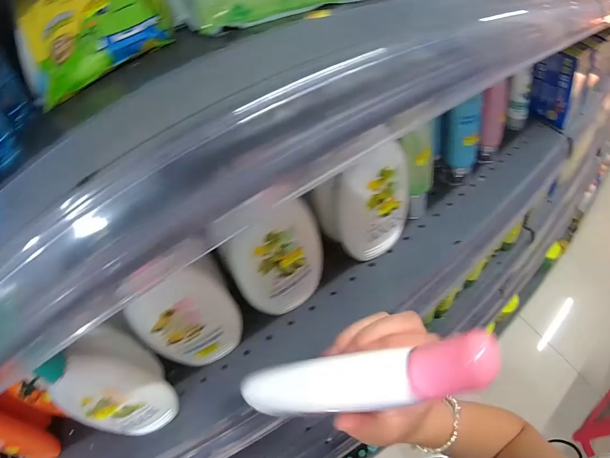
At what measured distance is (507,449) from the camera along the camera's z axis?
251mm

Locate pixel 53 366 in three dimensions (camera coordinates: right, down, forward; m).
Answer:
(-0.154, 0.083, 0.155)

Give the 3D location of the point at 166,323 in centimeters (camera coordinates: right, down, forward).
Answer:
(-9.9, 6.8, 22.5)

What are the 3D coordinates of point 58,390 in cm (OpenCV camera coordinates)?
(-16.0, 10.5, 16.2)

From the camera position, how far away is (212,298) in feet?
0.825

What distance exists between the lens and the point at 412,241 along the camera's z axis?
34.9 cm

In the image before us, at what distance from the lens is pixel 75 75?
6.76 inches

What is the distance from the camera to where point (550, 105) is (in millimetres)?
427

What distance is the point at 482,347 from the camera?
0.376 ft

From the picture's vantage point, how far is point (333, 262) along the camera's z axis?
0.328m

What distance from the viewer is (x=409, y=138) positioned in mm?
289

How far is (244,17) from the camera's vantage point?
0.595 feet
